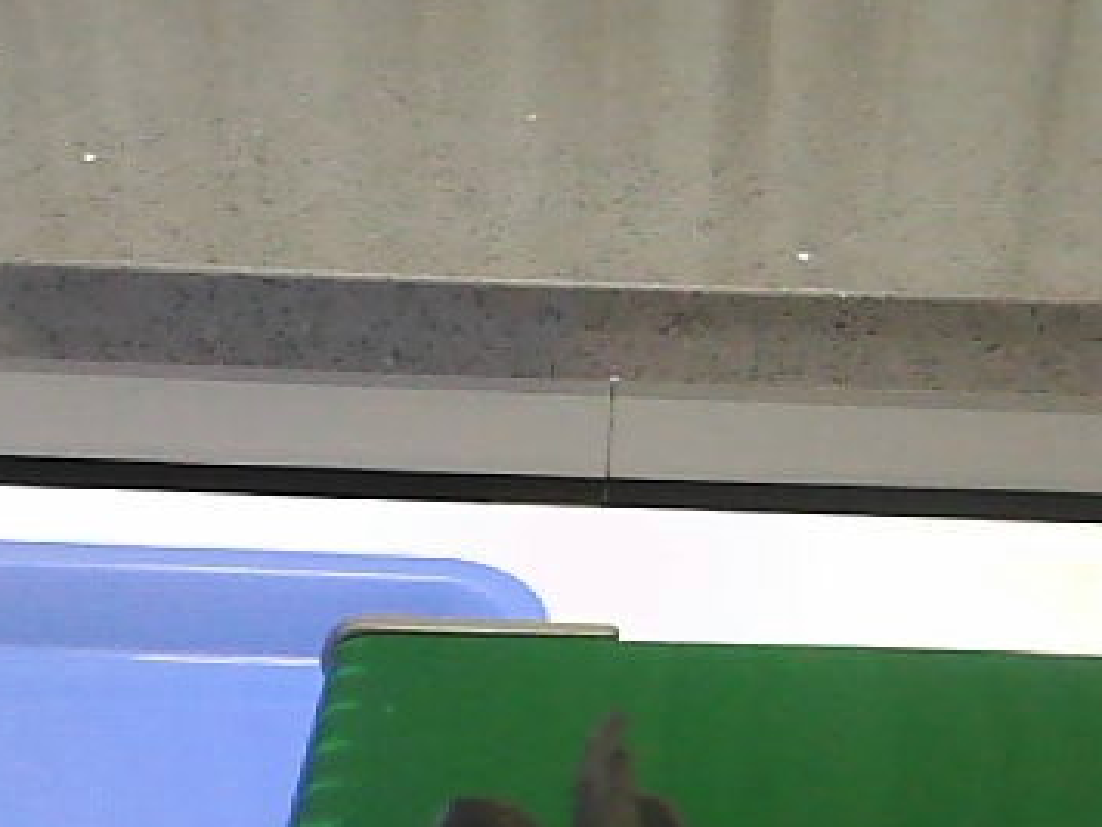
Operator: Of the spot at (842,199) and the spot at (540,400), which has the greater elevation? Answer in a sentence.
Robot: It's the spot at (842,199).
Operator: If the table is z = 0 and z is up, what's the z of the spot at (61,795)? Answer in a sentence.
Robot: It's 0 mm up.
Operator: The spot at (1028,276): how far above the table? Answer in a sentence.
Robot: It's 96 mm up.
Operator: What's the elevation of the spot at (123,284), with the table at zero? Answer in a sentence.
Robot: Its height is 89 mm.
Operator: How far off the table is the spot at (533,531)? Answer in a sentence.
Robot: It's 0 mm up.
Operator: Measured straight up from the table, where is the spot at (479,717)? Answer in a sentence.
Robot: Its height is 68 mm.
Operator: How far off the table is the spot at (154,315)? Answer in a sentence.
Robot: It's 77 mm up.
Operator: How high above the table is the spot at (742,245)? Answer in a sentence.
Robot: Its height is 96 mm.
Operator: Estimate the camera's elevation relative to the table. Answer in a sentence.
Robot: The camera is at 318 mm.
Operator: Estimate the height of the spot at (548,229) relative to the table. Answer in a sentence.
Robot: It's 96 mm up.
